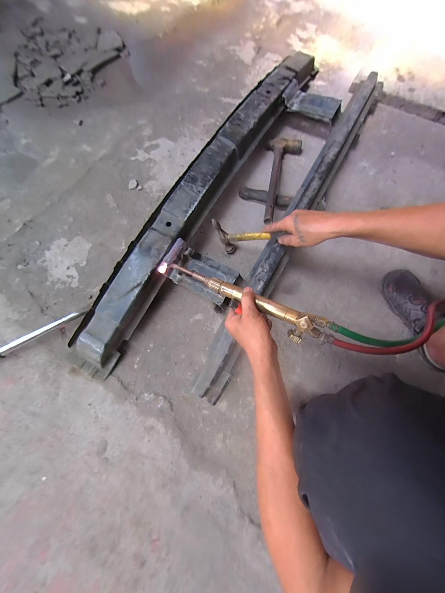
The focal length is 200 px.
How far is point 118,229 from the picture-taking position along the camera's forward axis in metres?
0.617

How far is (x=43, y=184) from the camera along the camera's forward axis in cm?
64.9

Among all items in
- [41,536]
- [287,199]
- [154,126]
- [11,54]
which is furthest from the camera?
[11,54]

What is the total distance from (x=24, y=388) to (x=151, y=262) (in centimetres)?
40.3

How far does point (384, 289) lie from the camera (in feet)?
1.800

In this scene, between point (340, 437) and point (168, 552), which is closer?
point (340, 437)

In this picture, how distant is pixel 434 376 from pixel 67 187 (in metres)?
1.167

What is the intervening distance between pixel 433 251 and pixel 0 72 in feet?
4.920

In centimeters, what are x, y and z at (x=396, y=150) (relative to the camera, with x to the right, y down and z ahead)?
(60.0, -50.5, 69.6)

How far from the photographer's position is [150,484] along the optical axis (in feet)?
1.355

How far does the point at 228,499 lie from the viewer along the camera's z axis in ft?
1.392

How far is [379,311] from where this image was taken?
0.552 metres

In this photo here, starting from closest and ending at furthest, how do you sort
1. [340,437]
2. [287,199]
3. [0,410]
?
[340,437] → [0,410] → [287,199]

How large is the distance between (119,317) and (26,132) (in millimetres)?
818

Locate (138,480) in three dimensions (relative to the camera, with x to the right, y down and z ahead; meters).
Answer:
(-0.173, 0.378, 0.414)

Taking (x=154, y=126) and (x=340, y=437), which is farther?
(x=154, y=126)

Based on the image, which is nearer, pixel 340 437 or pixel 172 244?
pixel 340 437

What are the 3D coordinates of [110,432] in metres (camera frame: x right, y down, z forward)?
(-0.247, 0.300, 0.445)

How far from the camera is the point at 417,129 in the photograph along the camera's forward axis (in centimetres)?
72.0

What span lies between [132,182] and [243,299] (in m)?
0.583

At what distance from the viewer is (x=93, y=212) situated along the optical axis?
631 millimetres

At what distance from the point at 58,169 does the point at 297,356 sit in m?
0.938

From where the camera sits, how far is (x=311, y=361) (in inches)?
20.17
